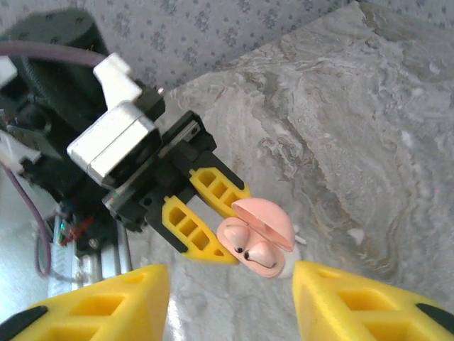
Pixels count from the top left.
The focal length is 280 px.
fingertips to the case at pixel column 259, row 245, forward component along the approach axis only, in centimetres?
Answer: 6.3 cm
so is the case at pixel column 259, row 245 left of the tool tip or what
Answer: no
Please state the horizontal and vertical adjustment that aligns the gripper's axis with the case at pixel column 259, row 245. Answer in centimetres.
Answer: right: 1.8 cm, then down: 4.1 cm
